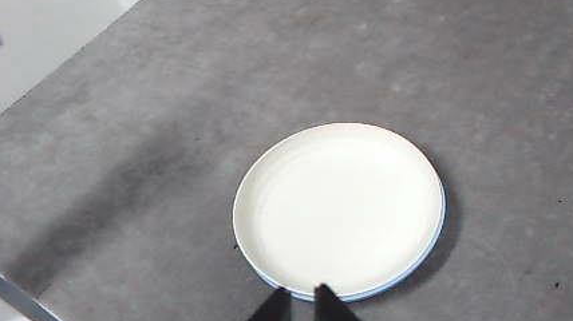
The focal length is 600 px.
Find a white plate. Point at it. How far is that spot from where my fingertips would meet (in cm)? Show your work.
Where the fingertips would meet: at (304, 306), depth ≈ 12.3 cm
White plate: at (338, 209), depth ≈ 59.6 cm
Forward = object depth - fingertip depth = 59.6 - 12.3 = 47.3 cm
Right of the fingertips ≈ 3.7 cm
Down from the fingertips ≈ 1.8 cm
Distance = √(forward² + right² + down²) = √(47.3² + 3.7² + 1.8²) = 47.5 cm
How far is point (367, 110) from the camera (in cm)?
69.0
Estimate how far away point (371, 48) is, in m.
0.761
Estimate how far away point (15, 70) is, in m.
1.515
